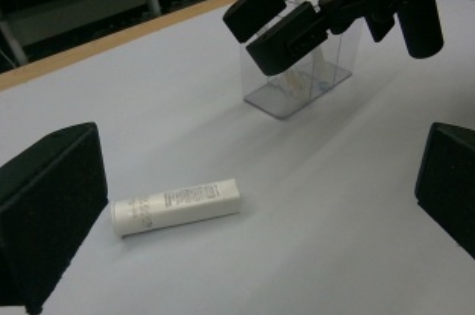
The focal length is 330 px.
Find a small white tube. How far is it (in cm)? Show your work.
Pixel: (208, 200)
Edges: (113, 219), (238, 195)
Size in the image = sqrt((238 - 113)^2 + (219 - 195)^2) = 127 px
True size: about 8.6 cm
Depth = focal length * true size / size in the image = 330 * 8.6 / 127 = 22.3 cm
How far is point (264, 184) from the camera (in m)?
0.27
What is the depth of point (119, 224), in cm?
22.1
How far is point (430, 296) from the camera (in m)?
0.19
